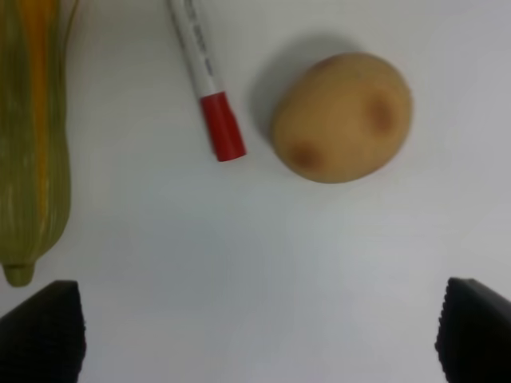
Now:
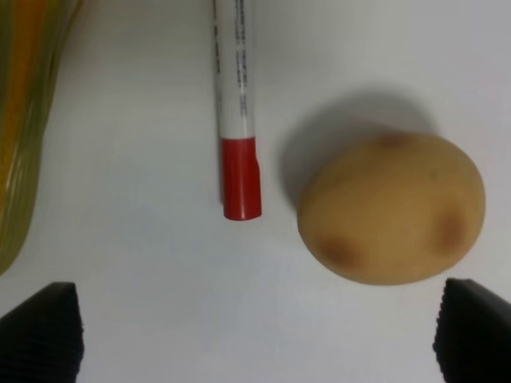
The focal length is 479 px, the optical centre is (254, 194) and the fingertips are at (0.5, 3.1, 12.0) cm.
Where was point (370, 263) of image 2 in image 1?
[330, 160]
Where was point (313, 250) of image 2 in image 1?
[289, 163]
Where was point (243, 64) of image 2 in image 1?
[199, 36]
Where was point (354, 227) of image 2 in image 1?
[311, 132]
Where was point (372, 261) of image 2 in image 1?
[332, 157]
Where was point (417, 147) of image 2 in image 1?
[343, 61]
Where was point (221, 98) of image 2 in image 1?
[190, 66]
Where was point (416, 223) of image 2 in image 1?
[354, 115]
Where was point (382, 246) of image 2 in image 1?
[335, 141]
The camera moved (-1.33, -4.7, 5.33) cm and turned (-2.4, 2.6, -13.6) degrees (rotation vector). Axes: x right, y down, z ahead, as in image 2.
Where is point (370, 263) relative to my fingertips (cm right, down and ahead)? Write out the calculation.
Same point in image 1: (330, 160)
Lens distortion: small
With the camera's turn undone = (330, 160) rotated by (2.4, -2.6, 13.6) degrees = (316, 156)
Disparity in y = 156 - 263 = -107 px
Pixels from centre = 156 - 194 = -38 px
Depth = (focal length * move down - pixels from centre * move ahead) / disparity = (479 * (-4.7) - (-38) * 5.33) / (-107) = (-2251.3 - (-202.54)) / (-107) = -2048.76 / (-107) = 19.1 cm
Right of the camera = (x - centre x) * depth / focal length = (370 - 254) * 19.1 / 479 = 4.6 cm
Down from the camera = (y - centre y) * depth / focal length = (263 - 194) * 19.1 / 479 = 2.8 cm
From the fingertips = (right, down, depth) - fingertips = (4.6, 2.8, 19.1) - (0.5, 3.1, 12.0) = (4.1, -0.3, 7.1) cm
Would closing now pinch that exact spot? no
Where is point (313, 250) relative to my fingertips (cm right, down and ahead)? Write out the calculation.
Same point in image 1: (289, 163)
Lens distortion: small
With the camera's turn undone = (289, 163) rotated by (2.4, -2.6, 13.6) degrees = (276, 150)
Disparity in y = 150 - 250 = -100 px
Pixels from centre = 150 - 194 = -44 px
Depth = (focal length * move down - pixels from centre * move ahead) / disparity = (479 * (-4.7) - (-44) * 5.33) / (-100) = (-2251.3 - (-234.52)) / (-100) = -2016.78 / (-100) = 20.2 cm
Right of the camera = (x - centre x) * depth / focal length = (313 - 254) * 20.2 / 479 = 2.5 cm
Down from the camera = (y - centre y) * depth / focal length = (250 - 194) * 20.2 / 479 = 2.4 cm
From the fingertips = (right, down, depth) - fingertips = (2.5, 2.4, 20.2) - (0.5, 3.1, 12.0) = (2.0, -0.7, 8.2) cm
Would closing now pinch that exact spot? no
